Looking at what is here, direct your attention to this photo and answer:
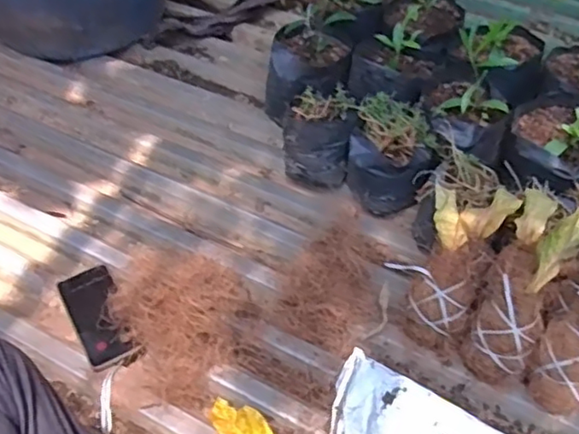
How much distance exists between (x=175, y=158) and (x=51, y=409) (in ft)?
2.167

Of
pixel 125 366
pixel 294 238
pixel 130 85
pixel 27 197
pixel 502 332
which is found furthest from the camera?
pixel 130 85

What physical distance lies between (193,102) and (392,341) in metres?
0.636

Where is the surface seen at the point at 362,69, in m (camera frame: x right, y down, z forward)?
(0.121, -0.245, 1.034)

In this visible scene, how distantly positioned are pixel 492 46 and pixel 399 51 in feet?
0.506

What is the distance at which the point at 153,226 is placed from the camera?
1.007 m

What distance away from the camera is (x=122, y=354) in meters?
0.840

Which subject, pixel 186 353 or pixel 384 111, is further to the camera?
pixel 384 111

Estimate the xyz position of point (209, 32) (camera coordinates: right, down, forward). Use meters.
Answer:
(-0.175, -0.405, 1.373)

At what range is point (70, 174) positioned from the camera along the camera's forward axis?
3.579ft

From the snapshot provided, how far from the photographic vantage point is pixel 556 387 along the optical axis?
0.750 meters

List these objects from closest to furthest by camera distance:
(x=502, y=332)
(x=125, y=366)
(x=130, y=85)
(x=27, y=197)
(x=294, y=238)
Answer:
(x=502, y=332), (x=125, y=366), (x=294, y=238), (x=27, y=197), (x=130, y=85)

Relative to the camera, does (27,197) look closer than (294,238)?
No

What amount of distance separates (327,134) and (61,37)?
0.606m

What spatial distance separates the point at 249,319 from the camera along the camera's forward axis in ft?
2.758

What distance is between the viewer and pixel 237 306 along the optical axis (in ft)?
2.757

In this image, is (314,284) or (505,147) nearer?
(314,284)

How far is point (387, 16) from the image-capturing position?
112.4cm

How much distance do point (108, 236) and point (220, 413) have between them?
355mm

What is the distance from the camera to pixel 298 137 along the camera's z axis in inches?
39.01

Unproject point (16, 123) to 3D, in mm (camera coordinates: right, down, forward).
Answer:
(-508, -174, 1176)

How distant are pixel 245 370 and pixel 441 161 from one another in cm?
43.1

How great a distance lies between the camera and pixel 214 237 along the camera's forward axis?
1019mm
